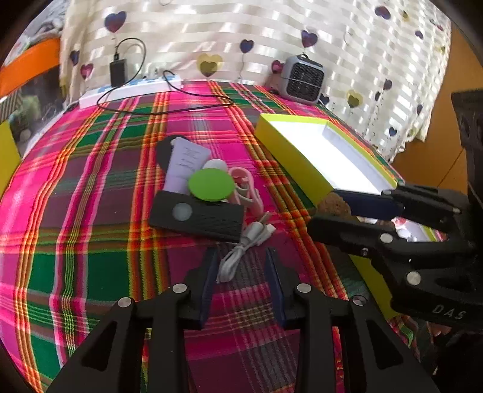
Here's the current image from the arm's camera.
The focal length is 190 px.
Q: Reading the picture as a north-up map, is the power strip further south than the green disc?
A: no
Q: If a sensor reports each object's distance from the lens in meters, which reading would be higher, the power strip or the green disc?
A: the power strip
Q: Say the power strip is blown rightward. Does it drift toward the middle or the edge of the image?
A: the middle
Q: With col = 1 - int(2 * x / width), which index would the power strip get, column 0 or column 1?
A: column 1
